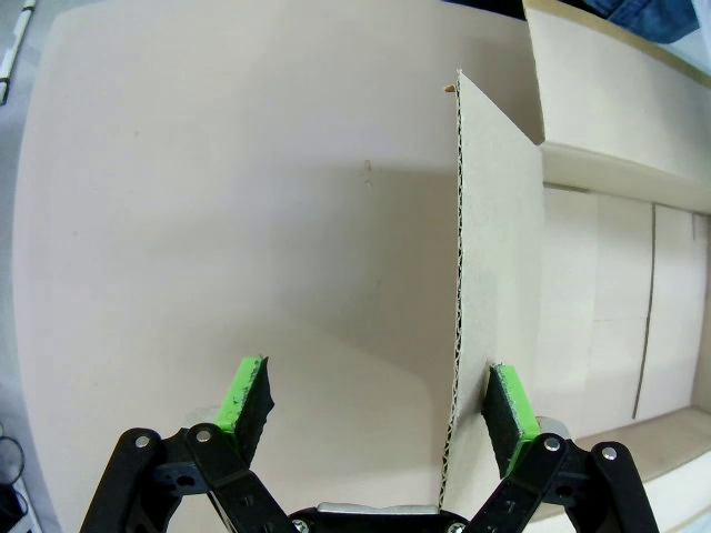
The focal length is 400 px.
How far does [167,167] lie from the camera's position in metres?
0.290

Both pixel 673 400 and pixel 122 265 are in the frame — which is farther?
pixel 673 400

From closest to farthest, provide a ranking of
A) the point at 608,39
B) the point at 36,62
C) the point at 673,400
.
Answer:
1. the point at 608,39
2. the point at 36,62
3. the point at 673,400

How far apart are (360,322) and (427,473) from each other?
0.153m

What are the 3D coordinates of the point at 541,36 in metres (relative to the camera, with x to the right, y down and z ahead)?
(0.122, -0.156, 0.213)

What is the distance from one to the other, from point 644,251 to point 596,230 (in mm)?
79

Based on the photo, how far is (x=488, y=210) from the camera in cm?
14.2

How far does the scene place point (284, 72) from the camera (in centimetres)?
29.9

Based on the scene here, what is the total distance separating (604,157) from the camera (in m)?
0.222

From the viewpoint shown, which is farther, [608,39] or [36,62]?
[36,62]

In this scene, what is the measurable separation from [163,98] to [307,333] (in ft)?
0.747

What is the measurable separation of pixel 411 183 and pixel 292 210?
9.6 centimetres

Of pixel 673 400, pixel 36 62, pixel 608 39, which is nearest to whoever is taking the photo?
pixel 608 39

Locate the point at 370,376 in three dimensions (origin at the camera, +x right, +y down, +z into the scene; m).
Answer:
(0.012, 0.084, 0.315)

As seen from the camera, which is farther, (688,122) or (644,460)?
(644,460)

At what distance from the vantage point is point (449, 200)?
31.9 cm

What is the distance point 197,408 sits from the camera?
0.979 feet

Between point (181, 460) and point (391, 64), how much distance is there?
0.323 meters

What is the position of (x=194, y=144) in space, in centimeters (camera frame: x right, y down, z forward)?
(-12.7, -10.1, 29.2)

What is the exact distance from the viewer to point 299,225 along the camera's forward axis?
30.5 centimetres

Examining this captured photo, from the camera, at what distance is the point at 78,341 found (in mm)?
284

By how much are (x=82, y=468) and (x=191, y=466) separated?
0.322m

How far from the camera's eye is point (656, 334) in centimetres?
34.9
